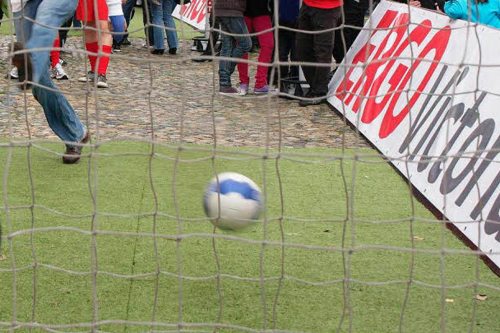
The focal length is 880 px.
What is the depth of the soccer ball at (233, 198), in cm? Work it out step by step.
Edges: (203, 201), (263, 201)
Physical size ≈ 24.8 cm
Size in the image = 263 - 203 = 60 px
Depth = focal length · physical size / size in the image = 880 · 24.8 / 60 = 363.7 cm
